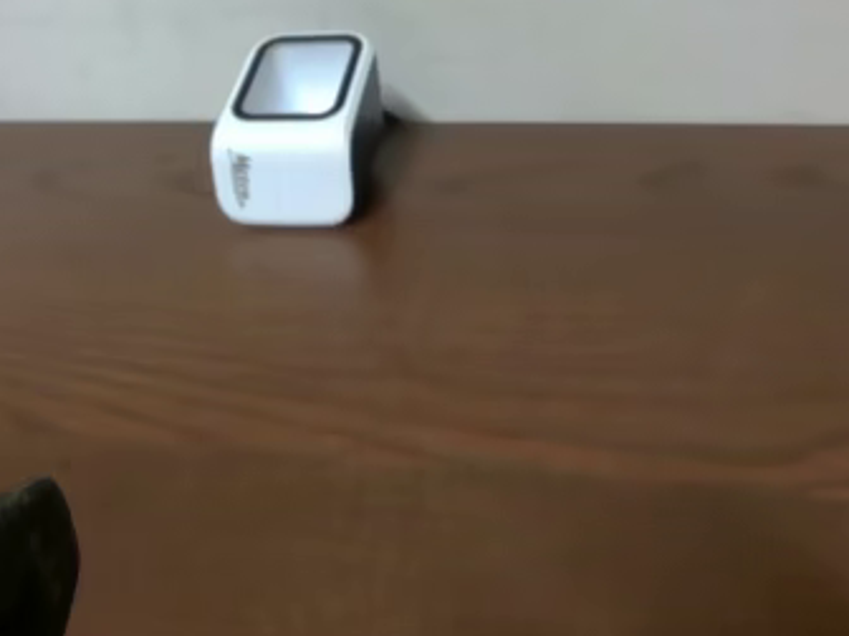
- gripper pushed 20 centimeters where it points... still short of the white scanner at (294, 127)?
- Yes
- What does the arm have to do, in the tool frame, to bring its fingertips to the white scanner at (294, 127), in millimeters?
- Shift 106 millimeters to the left, 72 millimeters down and 396 millimeters forward.
